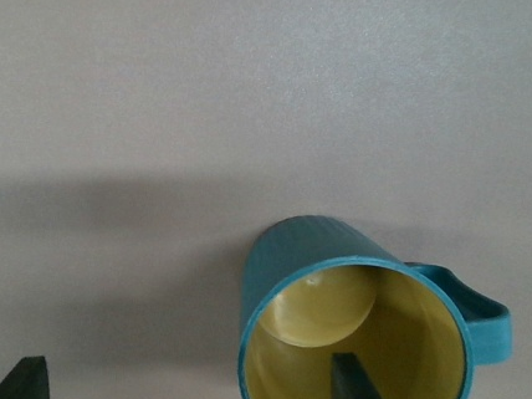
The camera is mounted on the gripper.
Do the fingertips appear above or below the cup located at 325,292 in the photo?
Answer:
below
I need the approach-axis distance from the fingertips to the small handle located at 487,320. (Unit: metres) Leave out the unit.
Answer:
0.014
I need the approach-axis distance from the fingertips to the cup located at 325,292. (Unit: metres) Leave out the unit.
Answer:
0.091
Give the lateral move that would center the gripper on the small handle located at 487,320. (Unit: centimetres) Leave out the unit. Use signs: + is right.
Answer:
11.0
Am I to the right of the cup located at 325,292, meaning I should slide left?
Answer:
nope
